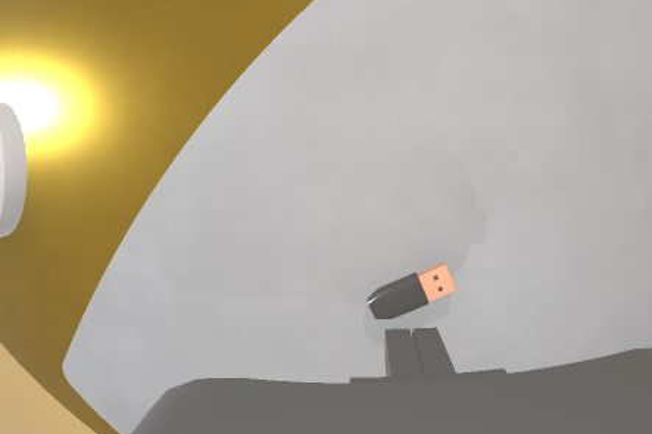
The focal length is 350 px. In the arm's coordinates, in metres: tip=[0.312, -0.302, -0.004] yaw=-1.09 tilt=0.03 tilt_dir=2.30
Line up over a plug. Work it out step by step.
Plug: at (411, 292)
Spot straight below the gripper: (404, 313)
Error right in the picture ≈ 0.002 m
Error up in the picture ≈ 0.014 m
Picture right, in the arm's axes = (cos(yaw), sin(yaw)) = (cos(-1.09), sin(-1.09)) = (0.462, -0.887)
Picture up, in the arm's axes = (-sin(yaw), cos(yaw)) = (0.887, 0.462)
Move = error right × picture right + error up × picture up = 0.002 × (0.462, -0.887) + 0.014 × (0.887, 0.462) = (0.013, 0.005) m
Target = tip + move = (0.312, -0.302) + (0.013, 0.005) = (0.325, -0.297) m
Length of the move = √(0.013² + 0.005²) = 0.014 m
Lined up before moving (within 0.02 m)? 0.014 < 0.02, so yes
